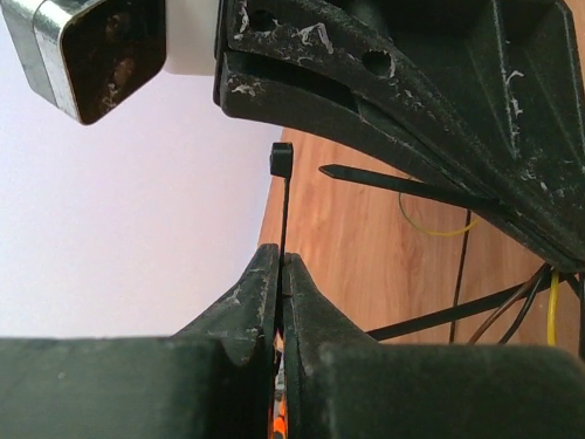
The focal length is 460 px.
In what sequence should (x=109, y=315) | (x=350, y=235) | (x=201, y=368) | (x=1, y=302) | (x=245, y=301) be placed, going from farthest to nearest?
(x=109, y=315)
(x=1, y=302)
(x=350, y=235)
(x=245, y=301)
(x=201, y=368)

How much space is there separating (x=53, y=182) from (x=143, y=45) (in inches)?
21.46

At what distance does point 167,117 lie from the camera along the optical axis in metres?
0.745

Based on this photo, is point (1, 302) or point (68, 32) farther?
point (1, 302)

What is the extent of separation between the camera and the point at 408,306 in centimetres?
36.4

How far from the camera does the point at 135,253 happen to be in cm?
63.3

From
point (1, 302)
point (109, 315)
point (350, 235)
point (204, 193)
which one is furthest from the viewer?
point (204, 193)

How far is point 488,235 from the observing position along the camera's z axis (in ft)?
1.047

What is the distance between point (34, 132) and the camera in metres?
0.623

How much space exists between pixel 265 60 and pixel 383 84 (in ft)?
0.123

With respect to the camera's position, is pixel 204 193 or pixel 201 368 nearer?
pixel 201 368

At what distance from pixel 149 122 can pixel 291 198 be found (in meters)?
0.268

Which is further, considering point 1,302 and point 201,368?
point 1,302

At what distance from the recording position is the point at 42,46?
11.9 cm

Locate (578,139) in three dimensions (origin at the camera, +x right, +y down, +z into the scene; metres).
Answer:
(0.080, -0.022, 0.128)

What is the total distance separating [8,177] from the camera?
584 millimetres

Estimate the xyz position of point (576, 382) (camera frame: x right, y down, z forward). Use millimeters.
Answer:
(20, 12, 33)

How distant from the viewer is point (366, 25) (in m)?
0.116

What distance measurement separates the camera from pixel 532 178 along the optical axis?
0.122 m

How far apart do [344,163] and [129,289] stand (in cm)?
33.0

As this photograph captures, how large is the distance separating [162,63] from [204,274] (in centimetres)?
53.9

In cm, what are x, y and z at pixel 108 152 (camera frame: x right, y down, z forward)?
(-27.5, -9.9, 66.8)

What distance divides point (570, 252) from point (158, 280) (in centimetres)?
58.3
